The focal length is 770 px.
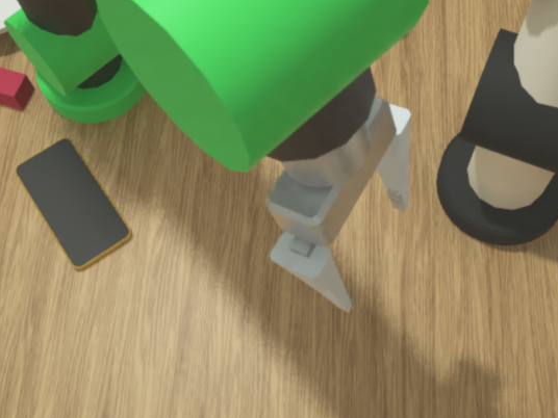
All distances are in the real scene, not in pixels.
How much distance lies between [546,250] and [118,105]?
0.508 meters

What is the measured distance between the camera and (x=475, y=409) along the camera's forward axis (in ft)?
2.539

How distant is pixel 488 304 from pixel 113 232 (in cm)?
41.2

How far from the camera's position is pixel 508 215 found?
814 mm

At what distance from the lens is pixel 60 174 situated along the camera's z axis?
0.891m

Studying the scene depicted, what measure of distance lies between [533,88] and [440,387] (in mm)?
316

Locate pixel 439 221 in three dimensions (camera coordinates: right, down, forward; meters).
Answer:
(0.177, 0.014, 0.853)

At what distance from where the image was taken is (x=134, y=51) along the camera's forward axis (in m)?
0.350

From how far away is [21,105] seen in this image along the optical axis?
0.929 meters

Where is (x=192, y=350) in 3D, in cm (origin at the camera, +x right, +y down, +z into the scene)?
(-9.1, 14.8, 81.1)

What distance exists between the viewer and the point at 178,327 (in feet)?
2.697

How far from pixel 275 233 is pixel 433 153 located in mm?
204

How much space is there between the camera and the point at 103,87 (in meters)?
0.902

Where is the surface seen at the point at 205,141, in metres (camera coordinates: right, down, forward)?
(-0.035, -0.032, 0.365)

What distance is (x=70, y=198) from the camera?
879 millimetres

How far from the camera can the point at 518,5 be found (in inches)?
37.75
